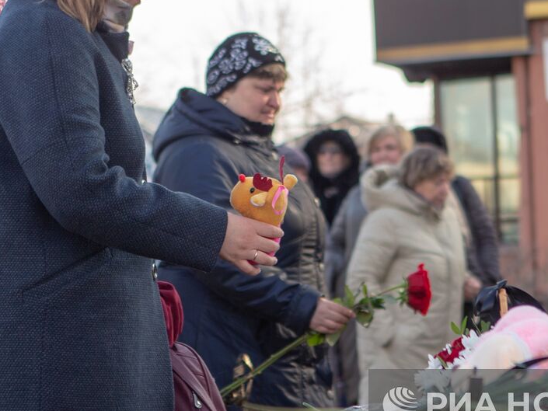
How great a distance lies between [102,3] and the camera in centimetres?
272

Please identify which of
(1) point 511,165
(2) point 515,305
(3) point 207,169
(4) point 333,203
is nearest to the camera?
(2) point 515,305

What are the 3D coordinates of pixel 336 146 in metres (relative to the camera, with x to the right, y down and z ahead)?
(0.42, -0.40, 8.73)

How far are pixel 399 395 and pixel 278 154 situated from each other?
2490 millimetres

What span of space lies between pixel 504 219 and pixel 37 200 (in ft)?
47.1

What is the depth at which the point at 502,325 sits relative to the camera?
6.75 ft

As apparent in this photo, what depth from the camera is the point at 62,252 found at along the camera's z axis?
2.57 metres

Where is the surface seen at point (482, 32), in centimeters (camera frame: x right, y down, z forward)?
(242, -201, 1497)

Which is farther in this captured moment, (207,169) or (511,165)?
(511,165)

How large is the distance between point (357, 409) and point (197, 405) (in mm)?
591

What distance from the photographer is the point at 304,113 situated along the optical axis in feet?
110

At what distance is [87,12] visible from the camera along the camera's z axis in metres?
2.67

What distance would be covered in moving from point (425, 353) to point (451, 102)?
34.5 feet

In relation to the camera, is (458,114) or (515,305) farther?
(458,114)

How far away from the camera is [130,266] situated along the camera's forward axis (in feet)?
8.81

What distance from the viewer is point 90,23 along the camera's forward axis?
2676 mm

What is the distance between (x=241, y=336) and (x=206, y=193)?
0.48 m

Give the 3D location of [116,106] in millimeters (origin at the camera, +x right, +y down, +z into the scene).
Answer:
(-322, -204, 2692)

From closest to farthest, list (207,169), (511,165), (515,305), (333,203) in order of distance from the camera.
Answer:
(515,305)
(207,169)
(333,203)
(511,165)

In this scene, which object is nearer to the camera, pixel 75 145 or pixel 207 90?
pixel 75 145

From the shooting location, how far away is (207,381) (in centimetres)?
305

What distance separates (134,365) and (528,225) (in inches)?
525

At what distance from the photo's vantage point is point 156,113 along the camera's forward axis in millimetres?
16795
